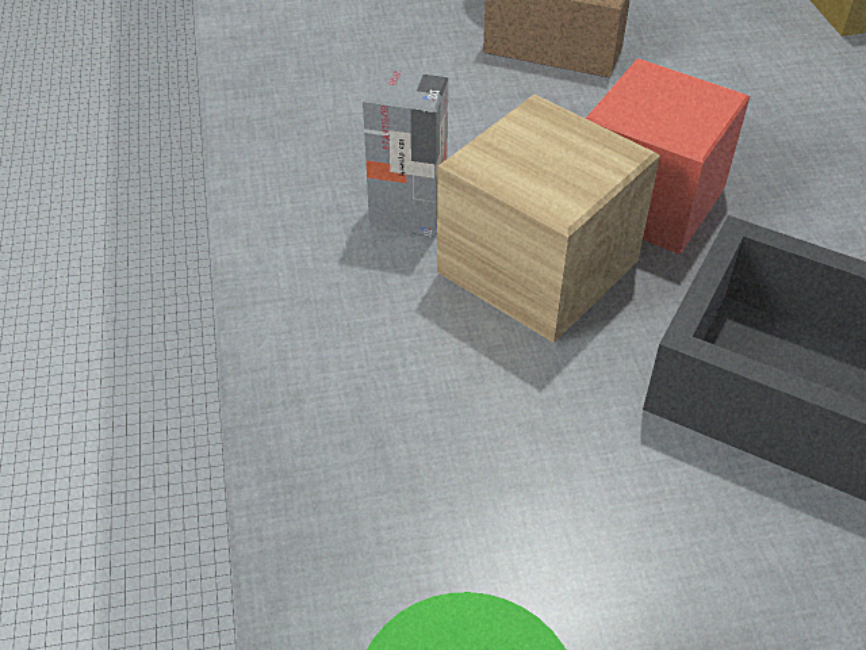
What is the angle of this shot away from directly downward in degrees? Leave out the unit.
42
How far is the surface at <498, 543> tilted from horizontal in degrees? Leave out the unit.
0
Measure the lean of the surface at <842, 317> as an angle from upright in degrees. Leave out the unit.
0
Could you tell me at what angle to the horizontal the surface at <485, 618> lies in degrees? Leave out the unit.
0
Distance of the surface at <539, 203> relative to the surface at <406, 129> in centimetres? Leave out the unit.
5
